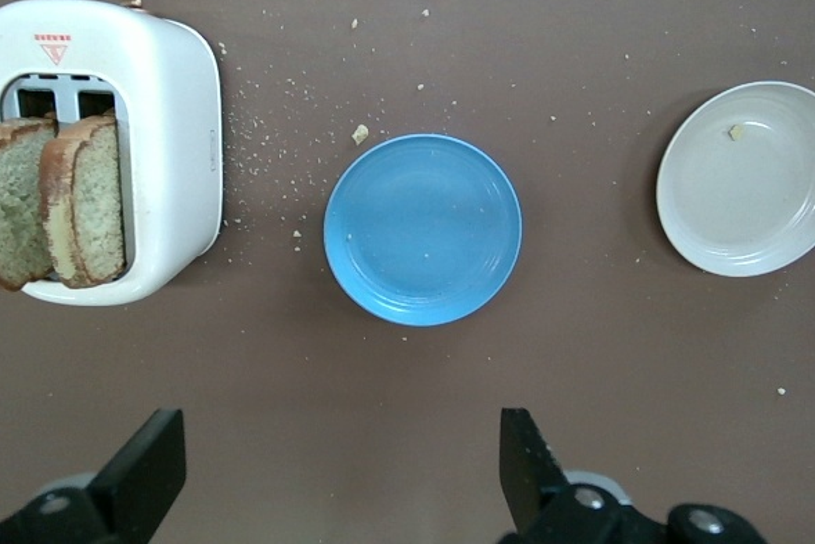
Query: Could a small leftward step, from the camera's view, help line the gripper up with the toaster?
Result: yes
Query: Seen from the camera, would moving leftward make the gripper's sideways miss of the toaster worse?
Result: no
